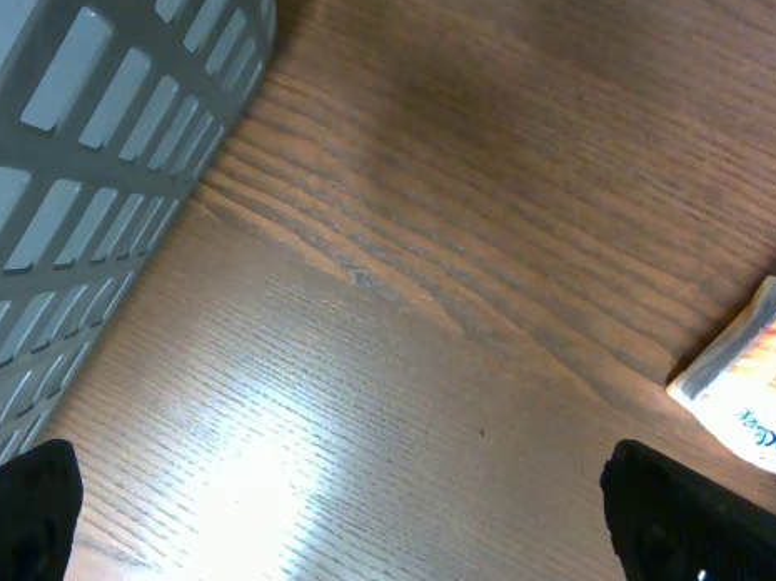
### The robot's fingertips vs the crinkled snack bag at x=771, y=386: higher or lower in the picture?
The robot's fingertips are lower in the picture.

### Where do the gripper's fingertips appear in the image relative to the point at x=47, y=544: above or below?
The gripper's fingertips appear above the point at x=47, y=544 in the image.

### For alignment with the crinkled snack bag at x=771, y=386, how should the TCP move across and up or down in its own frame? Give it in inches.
To center the crinkled snack bag at x=771, y=386 on the tool axis, the gripper moves 7.4 inches to the right and 2.8 inches down.

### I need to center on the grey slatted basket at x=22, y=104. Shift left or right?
From what I can see, left.

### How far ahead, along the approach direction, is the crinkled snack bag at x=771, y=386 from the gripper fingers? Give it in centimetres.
About 11.8 centimetres along the axis.

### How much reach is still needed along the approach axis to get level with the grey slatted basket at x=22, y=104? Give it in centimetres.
Around 4.9 centimetres to go.

